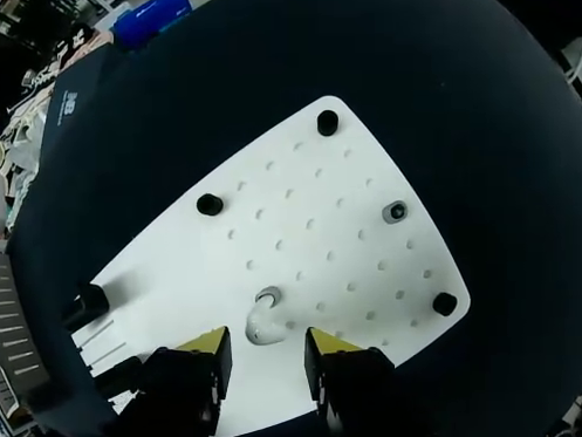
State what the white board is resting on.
The white board is on a dark, nearly black surface.
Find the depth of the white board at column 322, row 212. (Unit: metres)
0.132 m
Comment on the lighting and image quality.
The image is a little soft, with a bright board set against very dark surroundings.
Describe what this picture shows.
A two-fingered gripper with yellow on its fingers is held over a white board that has rows of small dimples and several black pegs, all on a dark surface with clutter off to the left.
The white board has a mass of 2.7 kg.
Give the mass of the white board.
2.7 kg
